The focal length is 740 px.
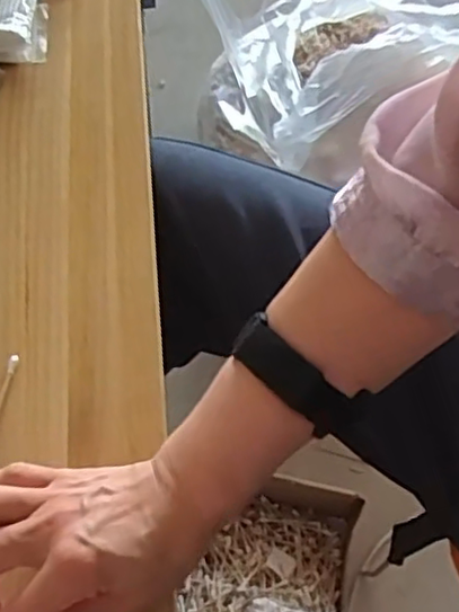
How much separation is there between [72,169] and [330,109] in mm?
321

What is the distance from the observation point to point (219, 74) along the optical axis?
3.470 feet

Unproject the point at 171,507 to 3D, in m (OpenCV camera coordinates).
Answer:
(-0.029, 0.101, 0.367)

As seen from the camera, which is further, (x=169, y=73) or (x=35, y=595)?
(x=169, y=73)

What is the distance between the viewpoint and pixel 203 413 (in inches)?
15.01

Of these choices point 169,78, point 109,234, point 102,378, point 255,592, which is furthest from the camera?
point 169,78

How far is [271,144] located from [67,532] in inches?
23.63

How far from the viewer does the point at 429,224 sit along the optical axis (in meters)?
0.329

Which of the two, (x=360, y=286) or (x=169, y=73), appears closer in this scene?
(x=360, y=286)

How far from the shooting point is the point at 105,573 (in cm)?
34.9

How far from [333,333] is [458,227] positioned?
7.5 cm

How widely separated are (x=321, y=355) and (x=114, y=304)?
184 millimetres

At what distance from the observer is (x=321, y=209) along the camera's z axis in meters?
0.515

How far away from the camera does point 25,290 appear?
49.1 centimetres

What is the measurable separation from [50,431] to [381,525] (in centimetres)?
56.0

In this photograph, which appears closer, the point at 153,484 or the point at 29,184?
the point at 153,484

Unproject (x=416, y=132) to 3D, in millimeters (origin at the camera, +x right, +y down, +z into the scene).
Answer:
(86, -80, 353)

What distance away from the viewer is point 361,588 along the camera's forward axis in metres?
0.871

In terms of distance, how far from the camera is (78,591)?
348mm

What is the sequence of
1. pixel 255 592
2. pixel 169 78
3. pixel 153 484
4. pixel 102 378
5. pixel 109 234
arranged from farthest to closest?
pixel 169 78
pixel 255 592
pixel 109 234
pixel 102 378
pixel 153 484

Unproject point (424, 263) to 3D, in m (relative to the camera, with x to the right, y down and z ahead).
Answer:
(0.085, -0.019, 0.336)

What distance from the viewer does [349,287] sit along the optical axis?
0.352 metres

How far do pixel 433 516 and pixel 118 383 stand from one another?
210 mm
